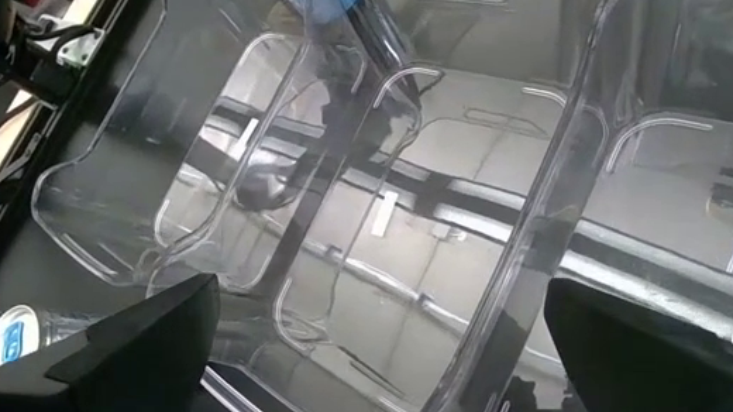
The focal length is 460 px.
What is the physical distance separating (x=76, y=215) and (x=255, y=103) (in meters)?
0.182

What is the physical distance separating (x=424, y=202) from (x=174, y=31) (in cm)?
27.2

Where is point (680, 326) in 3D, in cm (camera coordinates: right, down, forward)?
(5.4, 2.1, 8.1)

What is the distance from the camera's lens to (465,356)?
18.9 cm

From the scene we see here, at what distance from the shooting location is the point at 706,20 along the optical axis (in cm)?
21.2

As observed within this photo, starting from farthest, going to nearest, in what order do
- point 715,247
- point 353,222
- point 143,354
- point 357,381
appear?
point 353,222, point 357,381, point 715,247, point 143,354

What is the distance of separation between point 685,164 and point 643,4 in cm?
10.5

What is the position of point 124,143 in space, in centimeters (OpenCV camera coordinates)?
(-22.1, -5.7, 40.5)

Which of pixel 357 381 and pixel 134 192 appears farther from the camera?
pixel 134 192

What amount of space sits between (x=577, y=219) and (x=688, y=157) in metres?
0.067

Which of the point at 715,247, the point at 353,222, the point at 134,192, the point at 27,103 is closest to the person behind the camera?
the point at 715,247

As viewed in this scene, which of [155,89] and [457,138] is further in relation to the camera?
[155,89]

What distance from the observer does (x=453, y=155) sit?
32.6 centimetres

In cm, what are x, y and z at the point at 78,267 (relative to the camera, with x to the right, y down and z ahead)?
(-30.7, 6.5, 46.5)

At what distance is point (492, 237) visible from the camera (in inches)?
11.61

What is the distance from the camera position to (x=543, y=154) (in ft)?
0.988

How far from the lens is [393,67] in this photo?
37.2 centimetres

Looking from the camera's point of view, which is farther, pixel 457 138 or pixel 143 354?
pixel 457 138

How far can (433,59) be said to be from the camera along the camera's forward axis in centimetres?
35.7

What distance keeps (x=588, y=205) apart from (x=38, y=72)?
1.948 ft

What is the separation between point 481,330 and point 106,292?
39.0 centimetres

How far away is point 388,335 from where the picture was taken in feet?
0.991

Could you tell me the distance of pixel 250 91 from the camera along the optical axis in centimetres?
43.9
